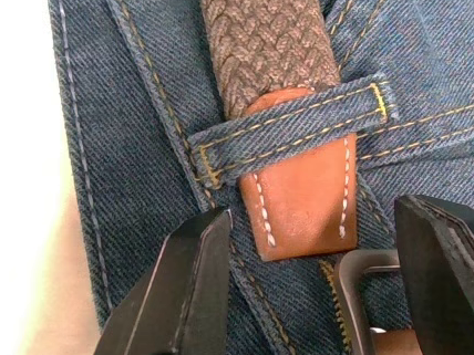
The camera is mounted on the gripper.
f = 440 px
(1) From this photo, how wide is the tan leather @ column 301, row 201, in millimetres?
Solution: 25 millimetres
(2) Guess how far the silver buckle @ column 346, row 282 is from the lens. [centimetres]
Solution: 9 centimetres
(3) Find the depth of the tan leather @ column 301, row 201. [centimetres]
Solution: 10 centimetres
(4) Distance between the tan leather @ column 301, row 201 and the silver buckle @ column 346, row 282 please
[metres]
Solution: 0.02 metres
